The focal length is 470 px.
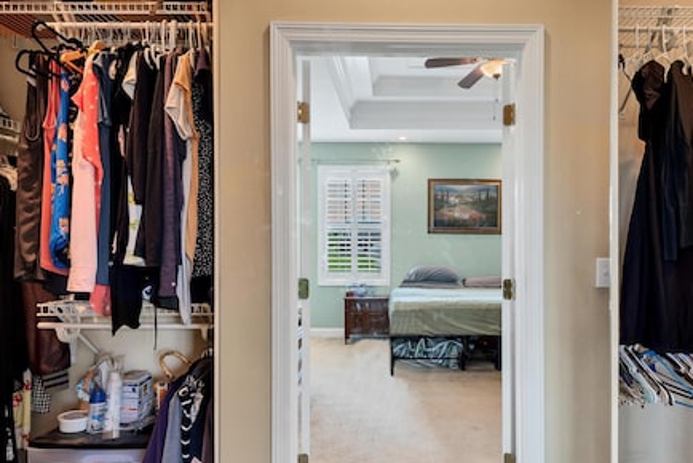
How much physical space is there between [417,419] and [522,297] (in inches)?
57.3

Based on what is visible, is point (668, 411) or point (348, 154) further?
point (348, 154)

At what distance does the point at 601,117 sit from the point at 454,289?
217cm

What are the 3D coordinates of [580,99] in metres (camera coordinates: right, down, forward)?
(0.87, -0.49, 1.68)

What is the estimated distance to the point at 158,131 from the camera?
1.59 metres

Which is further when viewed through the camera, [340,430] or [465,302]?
[465,302]

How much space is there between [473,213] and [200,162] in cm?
271

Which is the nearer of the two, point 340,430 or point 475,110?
point 340,430

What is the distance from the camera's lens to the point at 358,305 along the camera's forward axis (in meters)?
3.57

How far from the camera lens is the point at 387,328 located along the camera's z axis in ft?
12.2

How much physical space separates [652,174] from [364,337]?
8.10ft

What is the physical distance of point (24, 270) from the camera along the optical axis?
5.52ft

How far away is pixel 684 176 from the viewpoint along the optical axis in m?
1.35

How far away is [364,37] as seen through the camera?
1.76 meters

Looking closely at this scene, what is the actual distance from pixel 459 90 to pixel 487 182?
3.30 ft

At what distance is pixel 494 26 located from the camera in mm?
1710

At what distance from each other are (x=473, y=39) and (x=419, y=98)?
2.60 metres

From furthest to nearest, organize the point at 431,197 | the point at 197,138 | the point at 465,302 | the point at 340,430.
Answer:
the point at 431,197, the point at 465,302, the point at 340,430, the point at 197,138

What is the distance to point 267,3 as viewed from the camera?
5.79 ft

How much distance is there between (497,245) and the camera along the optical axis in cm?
234

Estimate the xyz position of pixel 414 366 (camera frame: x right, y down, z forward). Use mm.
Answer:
(518, 1008, 3475)

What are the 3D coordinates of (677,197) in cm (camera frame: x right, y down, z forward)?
(102, -11, 135)

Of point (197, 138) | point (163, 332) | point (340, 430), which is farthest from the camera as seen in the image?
point (340, 430)
